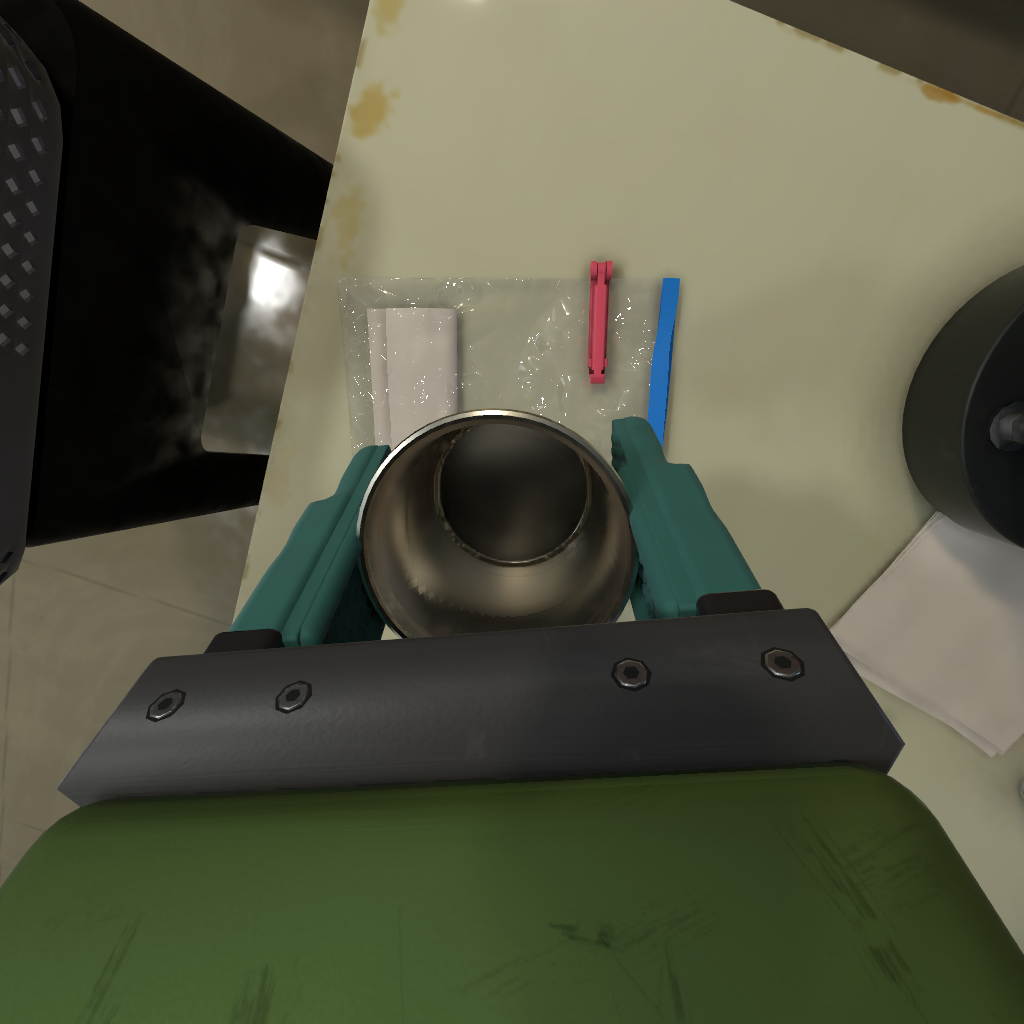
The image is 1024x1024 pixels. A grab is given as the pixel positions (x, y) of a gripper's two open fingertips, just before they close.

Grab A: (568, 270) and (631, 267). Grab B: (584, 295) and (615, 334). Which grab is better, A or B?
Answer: A

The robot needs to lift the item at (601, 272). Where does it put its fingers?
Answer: [[575, 317], [625, 313]]

